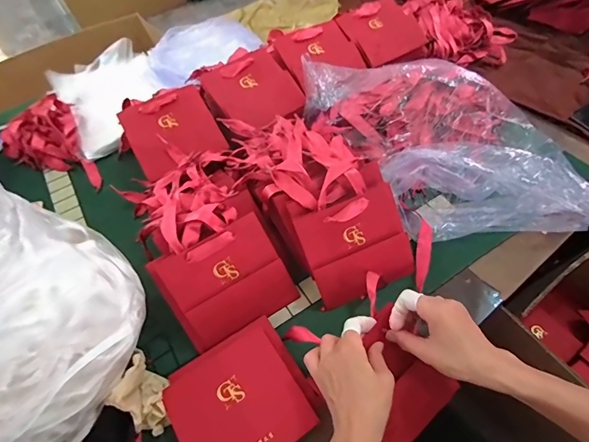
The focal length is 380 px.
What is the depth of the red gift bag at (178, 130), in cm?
66.6
